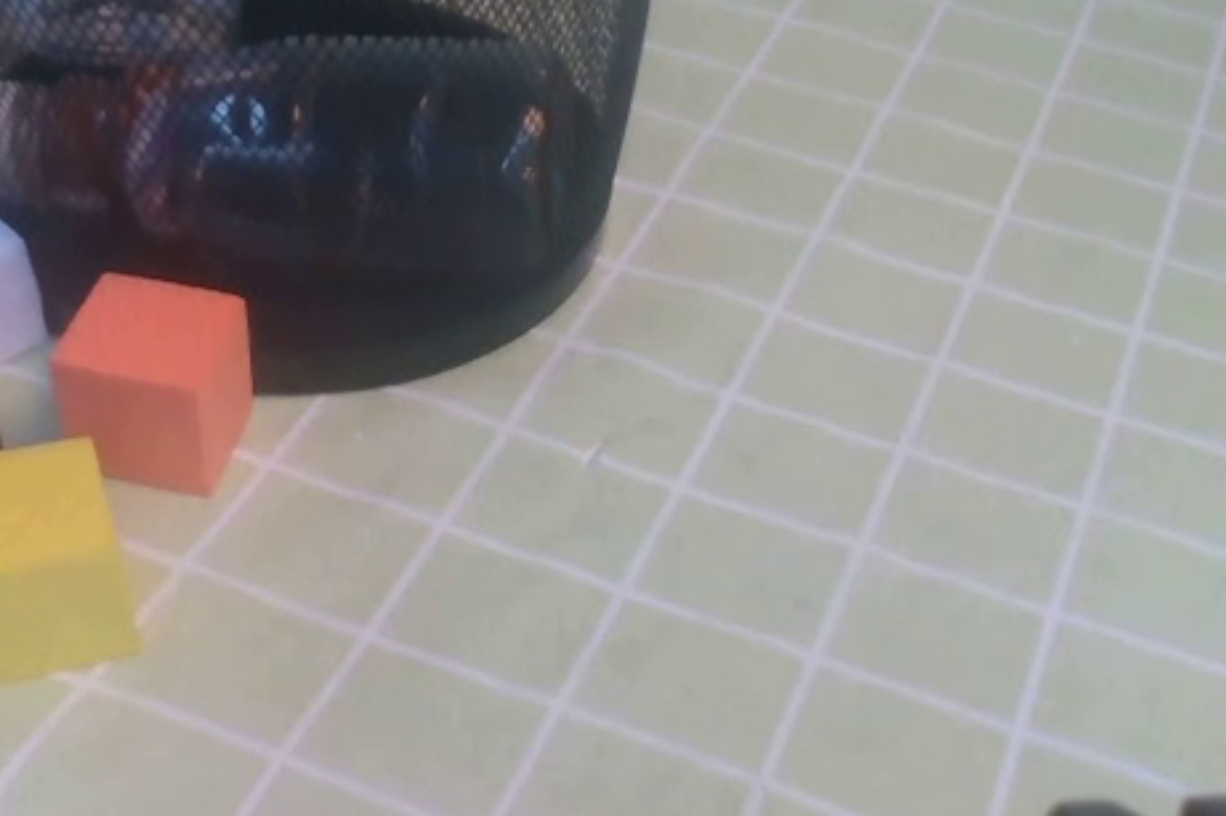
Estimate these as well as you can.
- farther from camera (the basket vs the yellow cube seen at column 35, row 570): basket
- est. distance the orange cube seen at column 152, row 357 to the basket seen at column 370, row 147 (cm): 7.8
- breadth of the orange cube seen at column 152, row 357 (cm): 5.2
